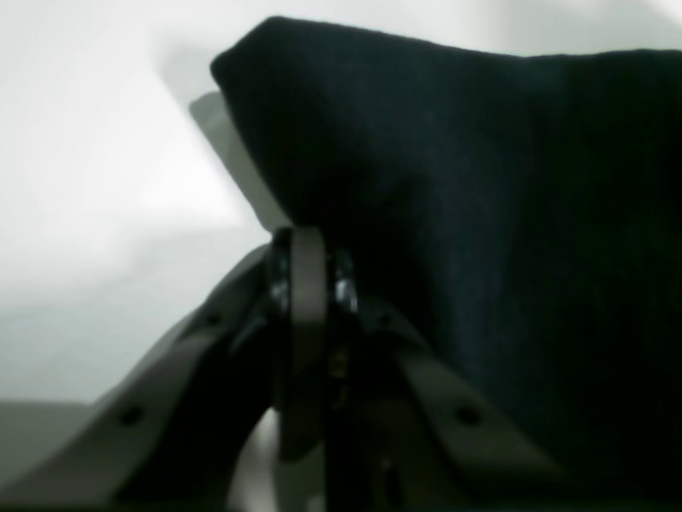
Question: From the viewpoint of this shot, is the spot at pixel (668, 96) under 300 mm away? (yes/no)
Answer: yes

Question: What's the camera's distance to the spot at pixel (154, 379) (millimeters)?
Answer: 68 mm

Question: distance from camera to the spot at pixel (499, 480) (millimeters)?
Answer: 54 mm

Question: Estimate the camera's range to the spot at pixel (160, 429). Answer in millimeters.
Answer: 58 mm

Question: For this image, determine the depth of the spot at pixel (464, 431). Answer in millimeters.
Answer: 62 mm

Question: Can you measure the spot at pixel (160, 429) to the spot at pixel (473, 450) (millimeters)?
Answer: 43 mm

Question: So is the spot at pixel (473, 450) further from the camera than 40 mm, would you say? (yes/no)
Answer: yes

